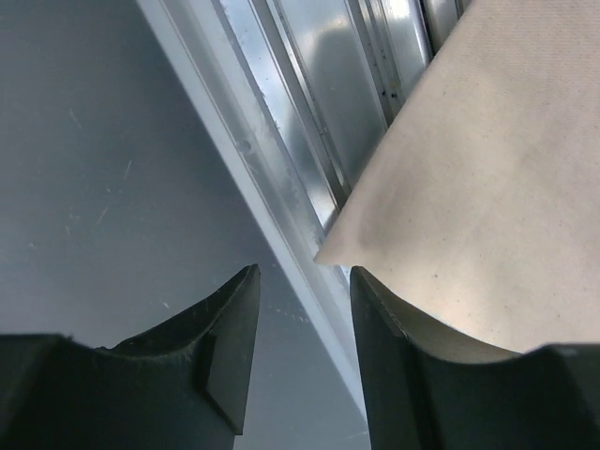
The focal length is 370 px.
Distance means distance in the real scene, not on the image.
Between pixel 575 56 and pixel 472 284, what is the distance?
0.09 meters

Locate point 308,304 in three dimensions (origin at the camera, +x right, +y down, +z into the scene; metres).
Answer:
(0.001, 0.038, 0.192)

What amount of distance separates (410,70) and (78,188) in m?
0.17

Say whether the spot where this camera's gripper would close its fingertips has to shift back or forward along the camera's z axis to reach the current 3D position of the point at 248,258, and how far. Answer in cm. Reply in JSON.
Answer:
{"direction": "forward", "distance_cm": 3.6}

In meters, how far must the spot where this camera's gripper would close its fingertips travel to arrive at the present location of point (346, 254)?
0.03

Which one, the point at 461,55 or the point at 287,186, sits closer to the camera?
the point at 461,55

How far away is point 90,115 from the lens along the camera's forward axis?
163mm

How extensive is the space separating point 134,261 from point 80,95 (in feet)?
0.31

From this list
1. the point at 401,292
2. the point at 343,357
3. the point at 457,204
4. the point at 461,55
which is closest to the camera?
the point at 461,55

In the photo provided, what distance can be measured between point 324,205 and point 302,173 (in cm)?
1.7

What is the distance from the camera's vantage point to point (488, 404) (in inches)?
1.73

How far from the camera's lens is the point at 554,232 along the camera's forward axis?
0.14 meters

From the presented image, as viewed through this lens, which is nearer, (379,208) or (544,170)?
(544,170)

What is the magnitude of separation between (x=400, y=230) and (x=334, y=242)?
0.03 meters

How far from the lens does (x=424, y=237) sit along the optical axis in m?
0.15

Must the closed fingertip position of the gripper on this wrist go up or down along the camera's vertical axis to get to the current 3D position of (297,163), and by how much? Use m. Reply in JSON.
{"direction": "up", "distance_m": 0.045}

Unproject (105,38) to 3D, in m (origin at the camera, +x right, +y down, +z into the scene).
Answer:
(-0.078, -0.074, 0.140)

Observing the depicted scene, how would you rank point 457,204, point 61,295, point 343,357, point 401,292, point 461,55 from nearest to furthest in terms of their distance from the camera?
point 461,55, point 457,204, point 401,292, point 343,357, point 61,295

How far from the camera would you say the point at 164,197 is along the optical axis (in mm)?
178

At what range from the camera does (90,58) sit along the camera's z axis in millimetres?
147

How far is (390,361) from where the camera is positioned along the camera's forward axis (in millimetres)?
80

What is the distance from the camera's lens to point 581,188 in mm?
127

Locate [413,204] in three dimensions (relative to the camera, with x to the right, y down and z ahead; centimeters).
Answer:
(4.2, -1.0, 14.5)

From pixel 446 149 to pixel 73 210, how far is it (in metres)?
0.19

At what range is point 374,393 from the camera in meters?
0.10

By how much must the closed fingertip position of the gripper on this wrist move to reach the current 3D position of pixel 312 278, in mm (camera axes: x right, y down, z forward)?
(4, 6, 32)

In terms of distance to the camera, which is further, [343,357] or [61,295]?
[61,295]
